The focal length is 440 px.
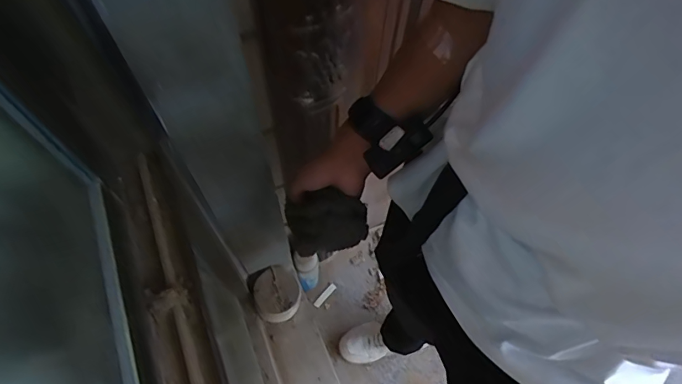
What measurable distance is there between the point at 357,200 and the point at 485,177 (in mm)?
216

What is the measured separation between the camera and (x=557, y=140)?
27.7 centimetres

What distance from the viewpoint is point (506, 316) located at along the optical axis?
41.7cm

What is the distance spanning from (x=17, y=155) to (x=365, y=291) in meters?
1.083

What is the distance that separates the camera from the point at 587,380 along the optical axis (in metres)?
0.395

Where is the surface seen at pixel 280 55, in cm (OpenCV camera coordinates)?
(-7.6, -17.1, 55.4)

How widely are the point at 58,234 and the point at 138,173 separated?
110 millimetres

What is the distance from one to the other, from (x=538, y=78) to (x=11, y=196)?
47.0 cm

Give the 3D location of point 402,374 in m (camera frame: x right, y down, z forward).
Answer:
(0.175, 0.525, 1.259)

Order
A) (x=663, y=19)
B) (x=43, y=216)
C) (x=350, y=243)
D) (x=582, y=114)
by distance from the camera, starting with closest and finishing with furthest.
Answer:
1. (x=663, y=19)
2. (x=582, y=114)
3. (x=43, y=216)
4. (x=350, y=243)

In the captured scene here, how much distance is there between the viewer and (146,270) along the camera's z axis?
397mm

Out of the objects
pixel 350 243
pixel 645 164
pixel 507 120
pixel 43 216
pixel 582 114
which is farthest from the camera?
pixel 350 243

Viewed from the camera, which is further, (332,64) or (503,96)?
(332,64)

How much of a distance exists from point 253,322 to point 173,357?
60.6cm

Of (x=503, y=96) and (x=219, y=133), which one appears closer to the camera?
(x=503, y=96)

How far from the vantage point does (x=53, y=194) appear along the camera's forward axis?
0.448 meters

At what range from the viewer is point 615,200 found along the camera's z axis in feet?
0.830

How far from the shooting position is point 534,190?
31.2 centimetres

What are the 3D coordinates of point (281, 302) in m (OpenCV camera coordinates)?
(-0.130, 0.240, 0.946)

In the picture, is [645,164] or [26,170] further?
[26,170]

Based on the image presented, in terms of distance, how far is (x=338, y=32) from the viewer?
55.6 centimetres

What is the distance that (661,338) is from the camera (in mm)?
255

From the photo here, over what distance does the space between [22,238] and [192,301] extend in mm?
197
